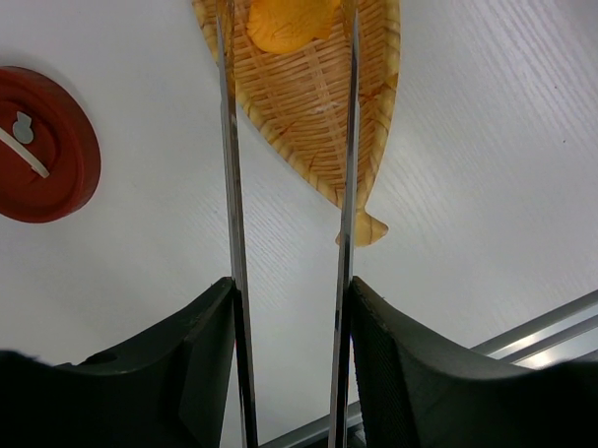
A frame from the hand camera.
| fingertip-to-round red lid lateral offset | 189 mm left |
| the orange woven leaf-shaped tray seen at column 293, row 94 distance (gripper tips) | 141 mm |
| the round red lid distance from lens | 270 mm |
